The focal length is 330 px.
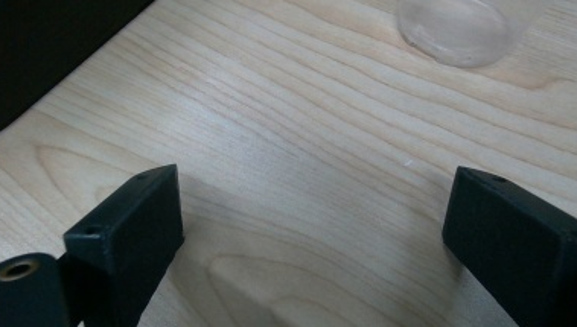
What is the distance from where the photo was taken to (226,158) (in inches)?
4.41

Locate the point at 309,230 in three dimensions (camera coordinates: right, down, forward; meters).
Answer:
(0.006, 0.020, 0.101)

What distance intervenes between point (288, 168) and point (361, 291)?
4.4 centimetres

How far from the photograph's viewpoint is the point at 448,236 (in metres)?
0.098

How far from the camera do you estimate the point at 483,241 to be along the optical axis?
0.076m

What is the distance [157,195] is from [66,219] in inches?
1.88

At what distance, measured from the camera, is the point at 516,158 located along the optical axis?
4.50 inches

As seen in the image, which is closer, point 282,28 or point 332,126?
point 332,126

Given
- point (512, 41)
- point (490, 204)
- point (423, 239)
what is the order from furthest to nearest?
point (512, 41)
point (423, 239)
point (490, 204)

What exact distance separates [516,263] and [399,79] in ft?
0.270

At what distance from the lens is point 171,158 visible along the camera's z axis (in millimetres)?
112

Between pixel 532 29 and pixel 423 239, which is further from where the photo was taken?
pixel 532 29

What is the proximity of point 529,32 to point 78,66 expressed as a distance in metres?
0.189

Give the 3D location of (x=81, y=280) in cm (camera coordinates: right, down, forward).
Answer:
(-3.8, 2.1, 5.9)

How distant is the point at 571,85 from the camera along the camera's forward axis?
13.1cm

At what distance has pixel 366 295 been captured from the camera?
0.092 m

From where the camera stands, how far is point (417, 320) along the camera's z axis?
0.089 metres
